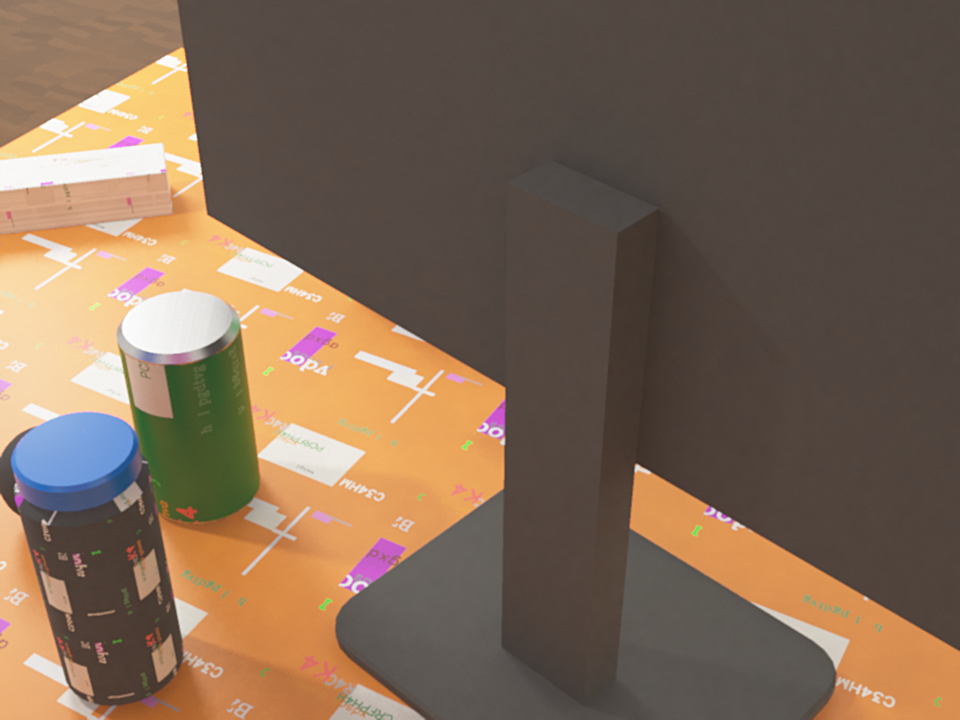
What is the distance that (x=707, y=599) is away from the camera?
0.719 metres

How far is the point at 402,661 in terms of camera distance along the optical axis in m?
0.685

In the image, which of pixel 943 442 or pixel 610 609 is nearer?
pixel 943 442

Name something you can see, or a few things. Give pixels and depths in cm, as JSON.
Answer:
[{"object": "can", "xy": [191, 404], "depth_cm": 72.2}]

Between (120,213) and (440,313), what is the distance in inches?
18.97

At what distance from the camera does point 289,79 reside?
65.0cm

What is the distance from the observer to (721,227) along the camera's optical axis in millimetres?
499

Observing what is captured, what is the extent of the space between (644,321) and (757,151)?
97mm

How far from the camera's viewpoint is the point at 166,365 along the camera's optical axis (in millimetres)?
705

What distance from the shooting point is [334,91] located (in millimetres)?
629

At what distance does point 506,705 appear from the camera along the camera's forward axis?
66.2cm

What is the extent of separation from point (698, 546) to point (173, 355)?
12.13 inches

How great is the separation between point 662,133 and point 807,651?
1.038ft

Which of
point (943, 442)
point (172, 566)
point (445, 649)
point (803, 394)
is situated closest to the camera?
point (943, 442)

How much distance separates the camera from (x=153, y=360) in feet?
2.315

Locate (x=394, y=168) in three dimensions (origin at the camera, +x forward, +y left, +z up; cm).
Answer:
(62.3, 3.9, 8.8)

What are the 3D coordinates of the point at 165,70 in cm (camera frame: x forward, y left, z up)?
(126.6, 29.4, 27.0)

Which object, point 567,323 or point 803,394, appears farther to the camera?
point 567,323
